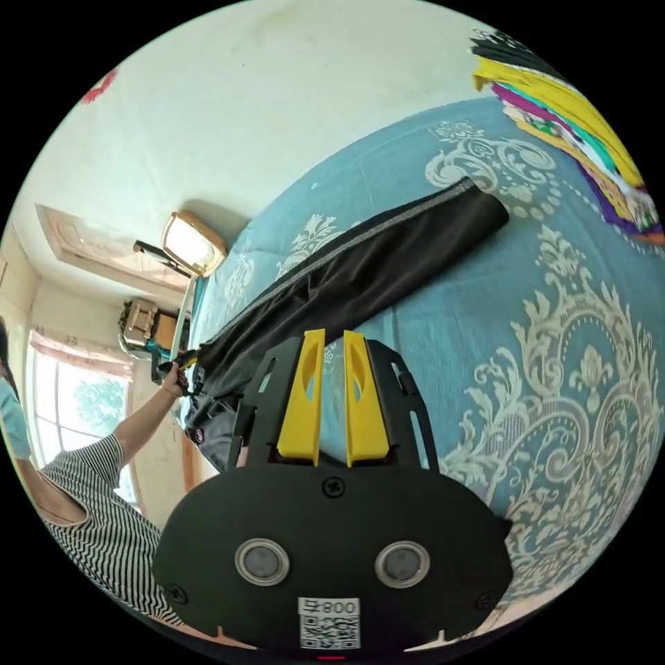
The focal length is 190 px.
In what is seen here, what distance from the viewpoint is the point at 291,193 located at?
59.3 centimetres

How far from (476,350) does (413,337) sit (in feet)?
0.265

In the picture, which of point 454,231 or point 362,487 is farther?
point 454,231

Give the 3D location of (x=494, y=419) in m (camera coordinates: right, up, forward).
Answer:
(0.174, -0.088, 0.156)

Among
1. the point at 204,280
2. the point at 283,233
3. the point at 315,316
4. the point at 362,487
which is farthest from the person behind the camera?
the point at 204,280

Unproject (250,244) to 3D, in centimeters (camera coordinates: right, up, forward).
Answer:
(-35.5, 39.6, 72.1)

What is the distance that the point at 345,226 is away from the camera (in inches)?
14.78

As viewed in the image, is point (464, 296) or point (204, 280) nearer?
point (464, 296)

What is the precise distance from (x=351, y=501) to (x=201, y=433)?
0.849m

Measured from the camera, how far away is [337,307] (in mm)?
329

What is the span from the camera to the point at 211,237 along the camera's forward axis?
82.7 cm

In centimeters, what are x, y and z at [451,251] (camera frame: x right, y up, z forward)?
(15.3, 11.4, 21.3)

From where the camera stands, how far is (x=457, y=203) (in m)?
0.221

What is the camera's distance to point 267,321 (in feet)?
1.489

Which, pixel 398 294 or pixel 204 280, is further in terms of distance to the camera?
pixel 204 280

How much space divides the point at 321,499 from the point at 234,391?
54.1cm

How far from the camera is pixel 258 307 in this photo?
0.513 metres

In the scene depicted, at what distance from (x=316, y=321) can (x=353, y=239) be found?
17.2cm

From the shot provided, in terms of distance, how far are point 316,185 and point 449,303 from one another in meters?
0.553

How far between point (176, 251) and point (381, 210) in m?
1.265

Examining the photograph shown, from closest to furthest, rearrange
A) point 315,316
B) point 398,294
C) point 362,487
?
point 362,487, point 398,294, point 315,316

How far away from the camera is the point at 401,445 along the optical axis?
6.1cm

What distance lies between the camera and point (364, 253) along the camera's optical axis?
1.052 feet
